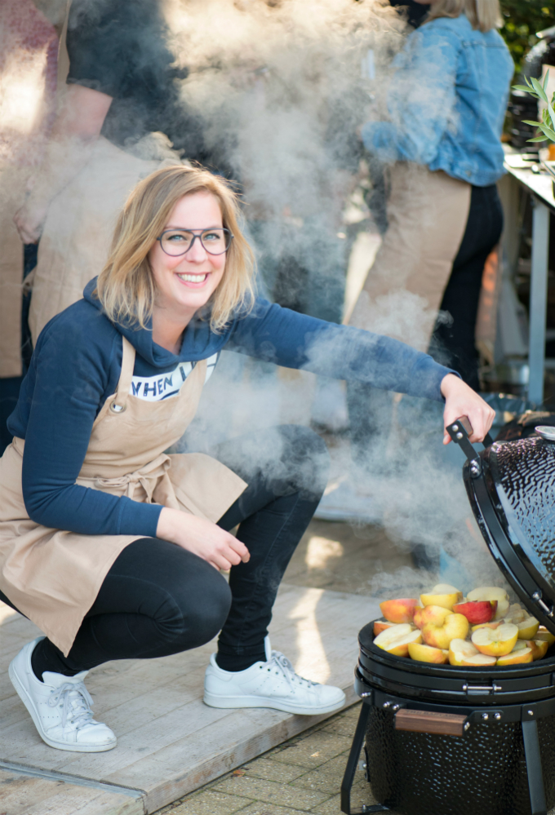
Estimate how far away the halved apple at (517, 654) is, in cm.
334.2
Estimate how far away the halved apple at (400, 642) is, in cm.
342.3
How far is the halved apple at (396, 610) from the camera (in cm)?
350.3
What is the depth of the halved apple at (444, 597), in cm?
347.9
